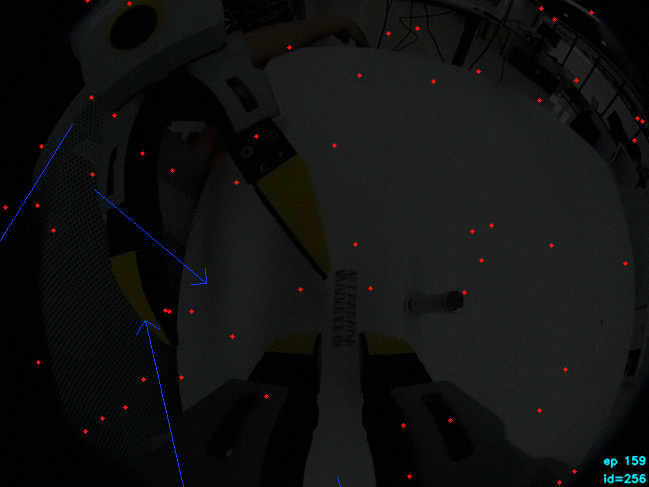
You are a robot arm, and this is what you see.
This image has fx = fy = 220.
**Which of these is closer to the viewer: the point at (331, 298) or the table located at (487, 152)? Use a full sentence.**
The nearer to the camera, of the point at (331, 298) and the table located at (487, 152), is the point at (331, 298).

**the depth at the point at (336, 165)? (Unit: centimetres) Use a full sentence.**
From the lens, the point at (336, 165) is about 17.8 centimeters away.

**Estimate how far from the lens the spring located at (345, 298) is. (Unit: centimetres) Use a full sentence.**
Relative to the camera, the spring located at (345, 298) sits at a depth of 14.0 centimeters.

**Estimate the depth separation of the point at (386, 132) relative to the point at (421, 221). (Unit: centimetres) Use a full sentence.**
The extra depth of the point at (386, 132) over the point at (421, 221) is 3.2 centimeters.

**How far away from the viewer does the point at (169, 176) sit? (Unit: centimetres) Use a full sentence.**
Along the camera's viewing axis, the point at (169, 176) is 16.4 centimeters out.

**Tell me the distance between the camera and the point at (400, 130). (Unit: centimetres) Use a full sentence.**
The distance from the camera to the point at (400, 130) comes out to 19.2 centimeters.

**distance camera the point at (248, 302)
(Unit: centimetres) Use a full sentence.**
Measured from the camera, the point at (248, 302) is 14.4 centimeters away.

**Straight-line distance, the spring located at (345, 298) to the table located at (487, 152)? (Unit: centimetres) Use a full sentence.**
Taking depth into account, the spring located at (345, 298) and the table located at (487, 152) are 22.5 centimeters apart.

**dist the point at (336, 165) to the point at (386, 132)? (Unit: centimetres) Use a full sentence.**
The distance from the point at (336, 165) to the point at (386, 132) is 6.8 centimeters.

